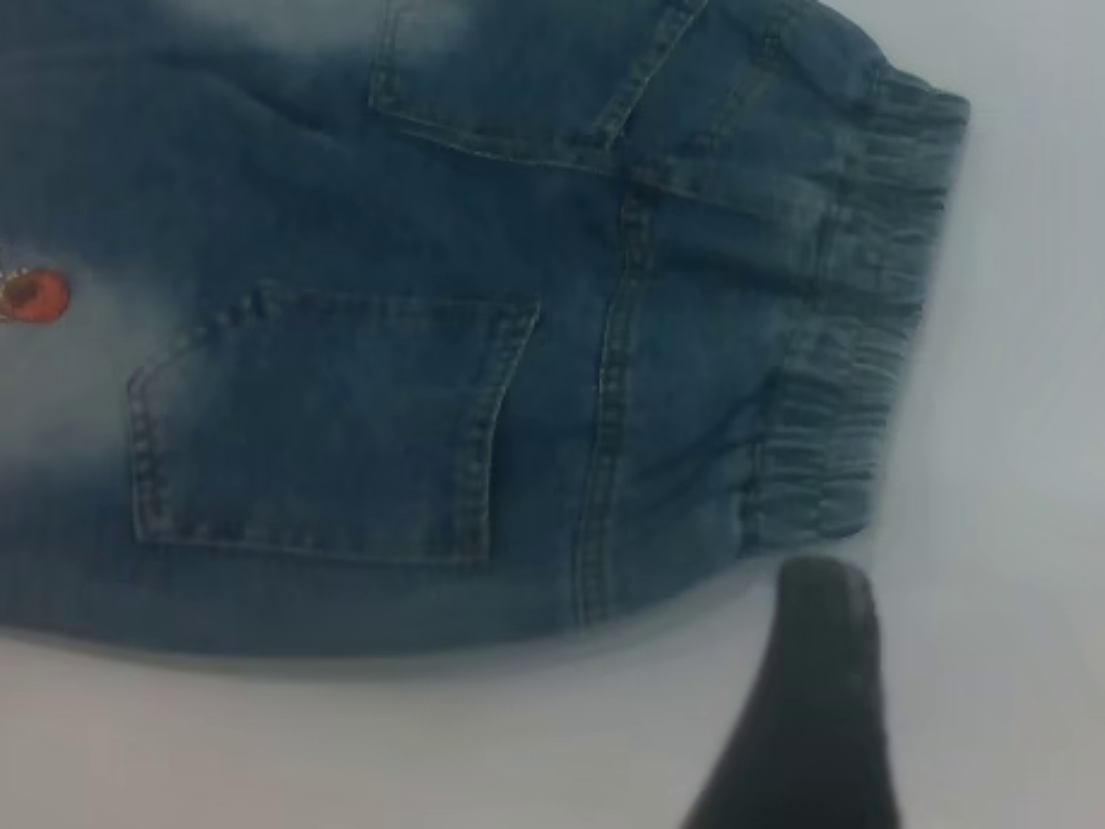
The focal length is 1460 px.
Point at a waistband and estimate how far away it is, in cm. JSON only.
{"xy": [865, 326], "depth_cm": 53.0}
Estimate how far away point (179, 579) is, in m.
0.473
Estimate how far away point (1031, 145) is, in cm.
61.8
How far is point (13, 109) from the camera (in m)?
0.581
